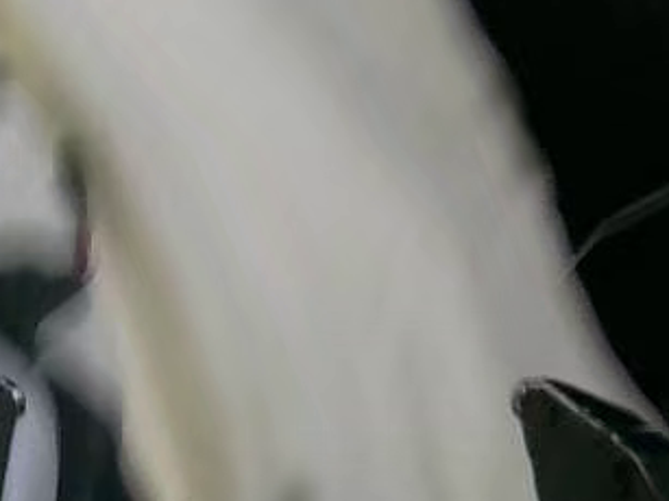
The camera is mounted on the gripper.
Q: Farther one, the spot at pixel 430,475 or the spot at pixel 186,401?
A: The spot at pixel 430,475.
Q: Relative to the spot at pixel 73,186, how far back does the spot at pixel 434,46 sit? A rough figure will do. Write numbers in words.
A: Seventeen centimetres.
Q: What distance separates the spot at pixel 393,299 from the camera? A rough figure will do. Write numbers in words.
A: Twenty-two centimetres.
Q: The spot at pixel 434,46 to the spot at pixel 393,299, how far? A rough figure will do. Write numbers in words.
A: Fifteen centimetres.
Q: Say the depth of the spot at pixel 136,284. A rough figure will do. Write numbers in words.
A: Seventeen centimetres.
